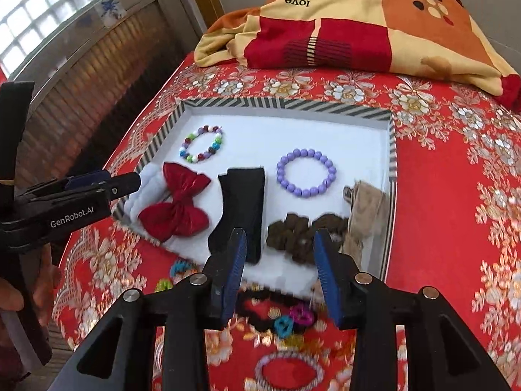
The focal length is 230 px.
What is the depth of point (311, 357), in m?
0.163
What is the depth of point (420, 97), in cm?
30.1
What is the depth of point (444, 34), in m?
0.289
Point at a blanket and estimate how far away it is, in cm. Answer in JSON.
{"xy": [355, 7], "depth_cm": 33.9}
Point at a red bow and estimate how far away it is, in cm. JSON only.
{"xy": [176, 218], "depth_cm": 24.6}
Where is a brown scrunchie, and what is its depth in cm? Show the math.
Position in the image: (291, 234)
Edge pixels: (306, 263), (307, 217)
Apparent size = √((307 - 306)² + (263 - 217)²) = 46 px
True size ≈ 4.4 cm
Depth = focal length · true size / apparent size = 230 · 4.4 / 46 = 22.0 cm
